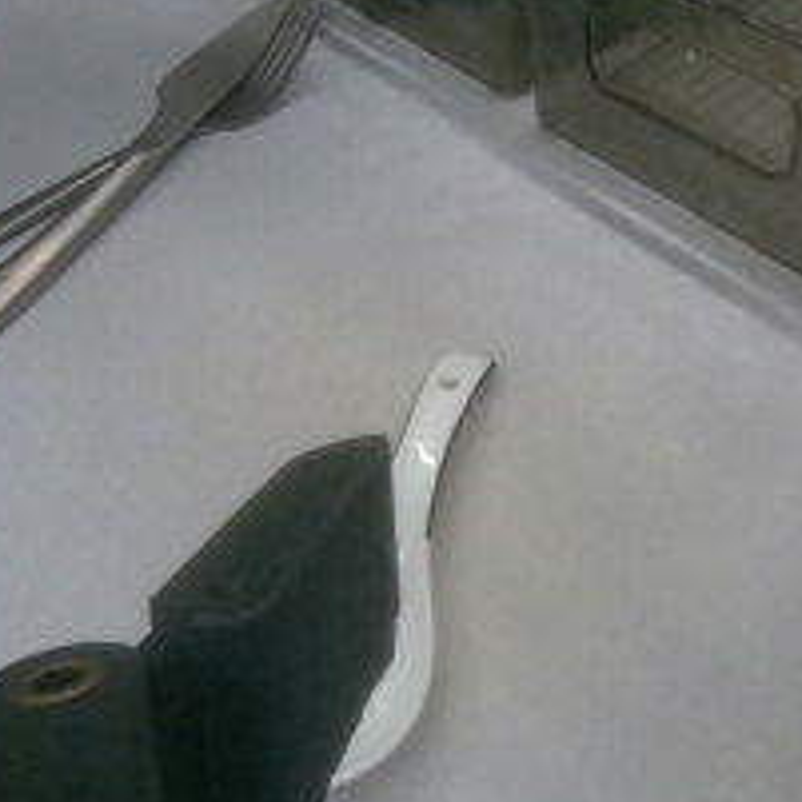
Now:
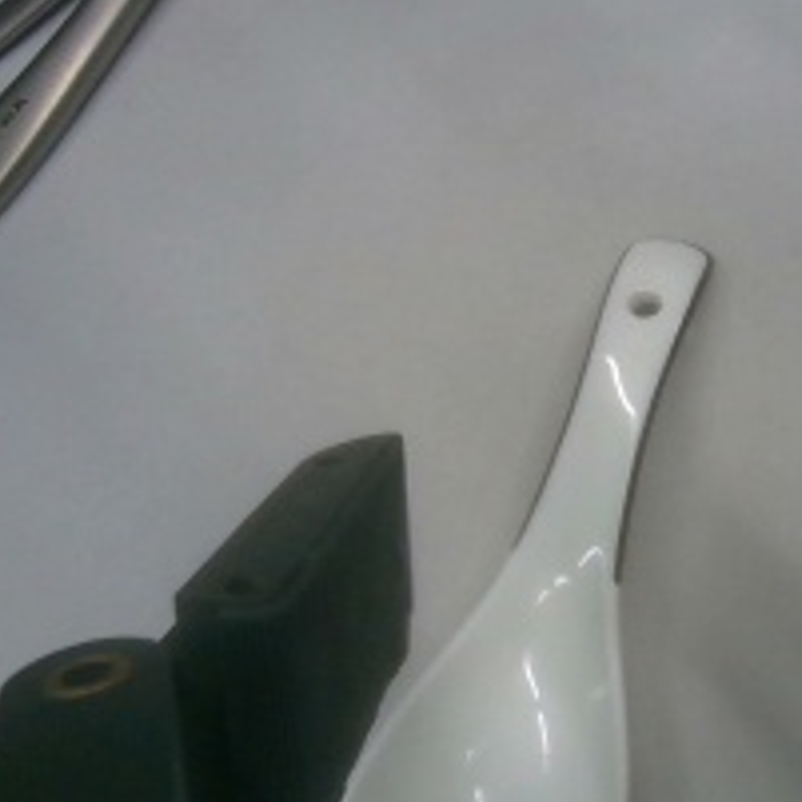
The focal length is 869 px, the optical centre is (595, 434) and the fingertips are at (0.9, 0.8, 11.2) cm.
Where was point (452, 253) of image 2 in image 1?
[320, 368]
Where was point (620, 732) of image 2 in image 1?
[429, 637]
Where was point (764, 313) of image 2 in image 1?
[527, 394]
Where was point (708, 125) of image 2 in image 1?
[493, 290]
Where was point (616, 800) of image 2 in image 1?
[422, 679]
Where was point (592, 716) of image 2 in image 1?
[411, 629]
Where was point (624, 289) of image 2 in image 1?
[436, 376]
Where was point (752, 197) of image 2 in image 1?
[520, 329]
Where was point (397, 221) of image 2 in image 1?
[280, 350]
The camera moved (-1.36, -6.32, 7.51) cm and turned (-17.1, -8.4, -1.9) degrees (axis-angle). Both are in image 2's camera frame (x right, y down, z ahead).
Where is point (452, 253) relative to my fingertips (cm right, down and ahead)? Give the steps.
Same point in image 1: (320, 368)
Lens distortion: small
Corrected for the turn = (320, 368) rotated by (17.1, 8.4, 1.9) degrees = (448, 92)
Parallax in y = 92 - 253 = -161 px
Pixels from centre = 92 - 434 = -342 px
Depth = (focal length * move down - pixels from centre * move ahead) / parallax = (869 * (-6.32) - (-342) * 7.51) / (-161) = (-5492.08 - (-2568.42)) / (-161) = -2923.66 / (-161) = 18.2 cm
Right of the camera = (x - centre x) * depth / focal length = (452 - 595) * 18.2 / 869 = -3.0 cm
Down from the camera = (y - centre y) * depth / focal length = (253 - 434) * 18.2 / 869 = -3.8 cm
Offset = (right, down, depth) - fingertips = (-3.0, -3.8, 18.2) - (0.9, 0.8, 11.2) = (-3.9, -4.6, 7.0) cm
Is that point where the fingertips would close? no
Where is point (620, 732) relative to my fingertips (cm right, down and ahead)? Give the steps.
Same point in image 1: (429, 637)
Lens distortion: small
Corrected for the turn = (429, 637) rotated by (17.1, 8.4, 1.9) degrees = (559, 369)
Parallax in y = 369 - 732 = -363 px
Pixels from centre = 369 - 434 = -65 px
Depth = (focal length * move down - pixels from centre * move ahead) / parallax = (869 * (-6.32) - (-65) * 7.51) / (-363) = (-5492.08 - (-488.15)) / (-363) = -5003.93 / (-363) = 13.8 cm
Right of the camera = (x - centre x) * depth / focal length = (620 - 595) * 13.8 / 869 = 0.4 cm
Down from the camera = (y - centre y) * depth / focal length = (732 - 434) * 13.8 / 869 = 4.7 cm
Offset = (right, down, depth) - fingertips = (0.4, 4.7, 13.8) - (0.9, 0.8, 11.2) = (-0.5, 3.9, 2.6) cm
Is that point where the fingertips would close? no
